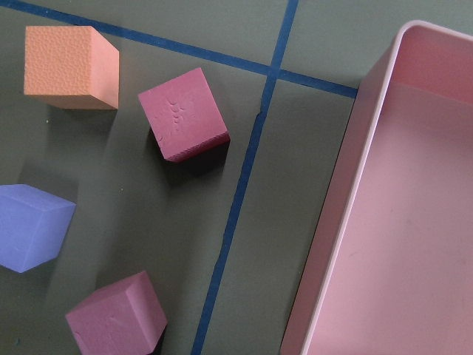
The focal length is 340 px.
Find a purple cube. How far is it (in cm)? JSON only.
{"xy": [35, 216], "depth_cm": 29.8}
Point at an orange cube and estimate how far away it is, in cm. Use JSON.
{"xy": [71, 63], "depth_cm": 29.6}
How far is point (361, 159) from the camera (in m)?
0.25
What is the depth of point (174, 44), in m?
0.35
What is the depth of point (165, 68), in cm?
35.3
